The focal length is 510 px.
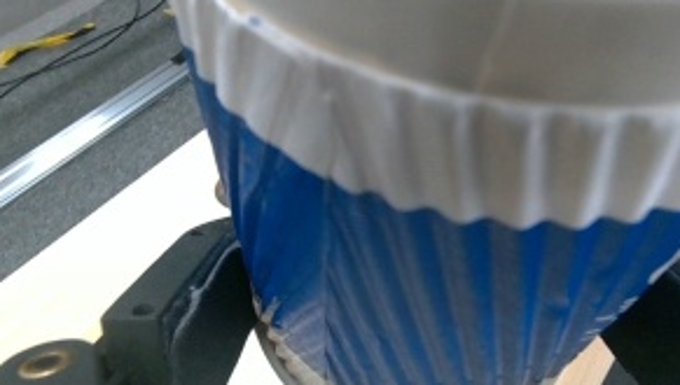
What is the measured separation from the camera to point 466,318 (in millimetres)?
58

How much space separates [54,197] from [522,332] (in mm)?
1375

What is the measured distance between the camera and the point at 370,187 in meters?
0.047

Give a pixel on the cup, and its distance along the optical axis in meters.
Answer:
(484,250), 0.049 meters

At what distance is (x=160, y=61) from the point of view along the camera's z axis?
1539 millimetres

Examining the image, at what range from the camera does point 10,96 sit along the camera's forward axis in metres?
1.432

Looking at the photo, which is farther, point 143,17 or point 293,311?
point 143,17

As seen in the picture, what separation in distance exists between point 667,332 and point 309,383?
0.058m

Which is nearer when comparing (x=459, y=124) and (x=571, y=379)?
(x=459, y=124)

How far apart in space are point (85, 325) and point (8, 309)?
0.224ft

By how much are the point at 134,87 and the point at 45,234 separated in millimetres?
483

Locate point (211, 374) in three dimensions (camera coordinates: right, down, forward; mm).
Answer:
(-20, 29, 80)

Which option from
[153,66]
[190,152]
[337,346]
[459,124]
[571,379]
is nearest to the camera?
[459,124]

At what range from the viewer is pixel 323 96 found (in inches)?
1.65

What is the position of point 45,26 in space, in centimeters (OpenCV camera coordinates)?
(-88.3, -49.8, 160.6)

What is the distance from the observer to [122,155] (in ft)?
4.361

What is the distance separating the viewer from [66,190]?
4.132ft

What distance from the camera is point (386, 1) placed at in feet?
0.120
